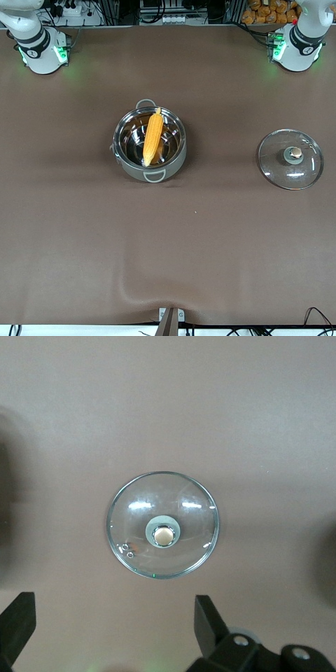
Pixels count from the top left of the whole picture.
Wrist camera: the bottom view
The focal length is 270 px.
[request] Quick sanity check: is the lid located at column 137, row 519 closer than 20 centimetres to the end effector tips? (yes/no)
[reply] No
